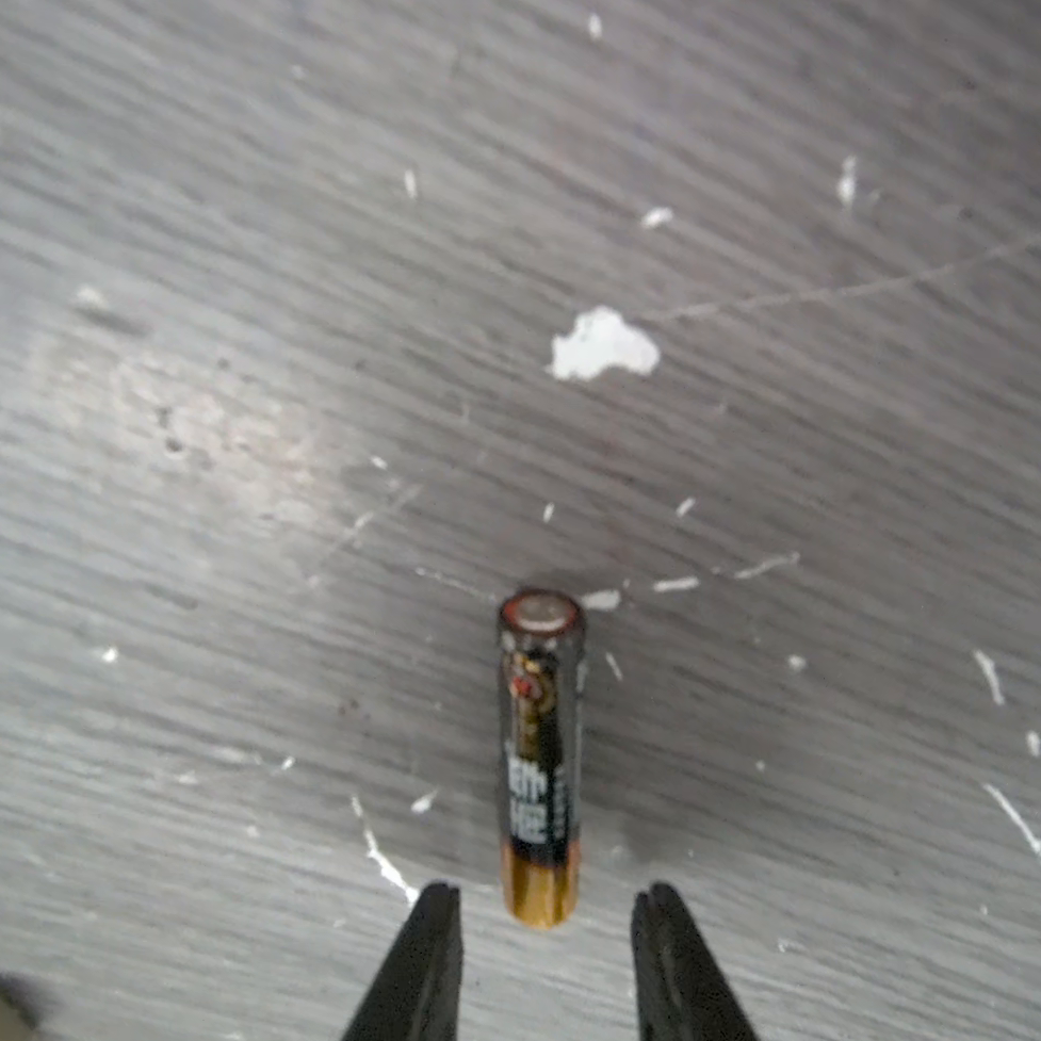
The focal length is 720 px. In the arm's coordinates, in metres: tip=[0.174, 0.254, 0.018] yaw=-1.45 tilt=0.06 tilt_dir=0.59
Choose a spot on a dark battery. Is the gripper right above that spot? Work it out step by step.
Dark battery: pixel (537, 761)
Where the gripper would land: (544, 905)
Error right in the image ~ 0.000 m
Error up in the image ~ 0.024 m
Image right, in the arm's axes = (cos(yaw), sin(yaw)) = (cos(-1.45), sin(-1.45)) = (0.121, -0.993)
Image up, in the arm's axes = (-sin(yaw), cos(yaw)) = (0.993, 0.121)
Move = error right * image right + error up * image up = 0.000 * (0.121, -0.993) + 0.024 * (0.993, 0.121) = (0.024, 0.003) m
Goal = tip + move = (0.174, 0.254) + (0.024, 0.003) = (0.198, 0.257) m
Distance to move = sqrt(0.024**2 + 0.003**2) = 0.024 m
Lined up (within 0.02 m)? 0.024 >= 0.02, so no
